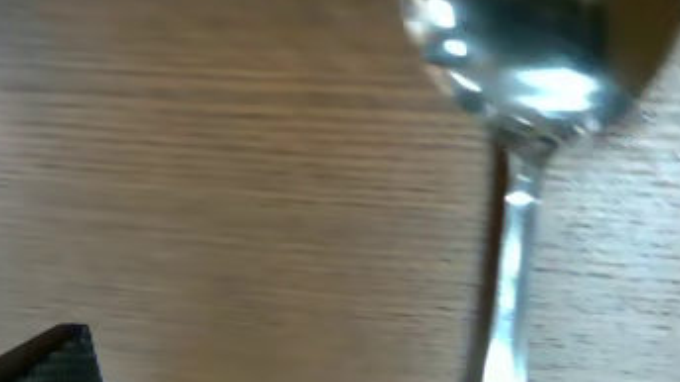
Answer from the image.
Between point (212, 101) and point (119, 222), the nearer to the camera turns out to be point (212, 101).
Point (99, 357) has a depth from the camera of 16.8 cm.
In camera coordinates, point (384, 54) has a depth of 10.5 cm.
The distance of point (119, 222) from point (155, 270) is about 1.4 cm.
